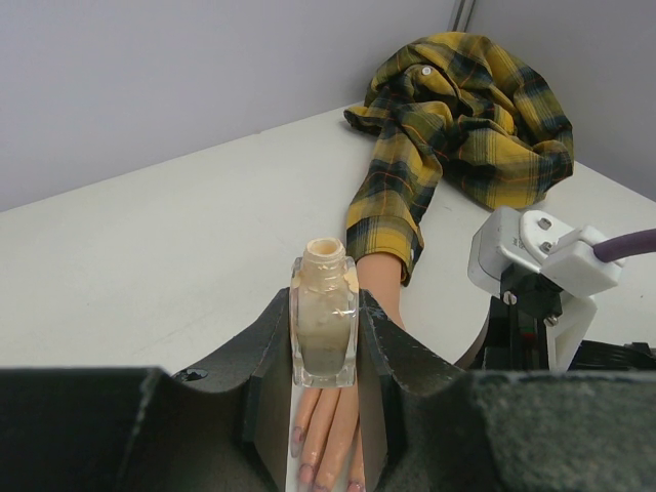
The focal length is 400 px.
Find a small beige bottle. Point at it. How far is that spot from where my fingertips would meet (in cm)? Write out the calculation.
Where the fingertips would meet: pixel (325, 298), depth ≈ 14.9 cm
Small beige bottle: pixel (324, 308), depth ≈ 11.6 cm
Forward = object depth − fingertip depth = 11.6 − 14.9 = -3.3 cm
Right of the fingertips ≈ 0.0 cm
Down from the fingertips ≈ -0.1 cm
Total distance = √(forward² + right² + down²) = √((-3.3)² + 0.0² + (-0.1)²) = 3.3 cm
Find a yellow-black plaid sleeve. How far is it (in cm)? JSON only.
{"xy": [395, 196], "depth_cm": 45.4}
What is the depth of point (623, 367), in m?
0.198
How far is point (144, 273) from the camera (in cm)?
40.4
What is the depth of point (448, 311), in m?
0.410
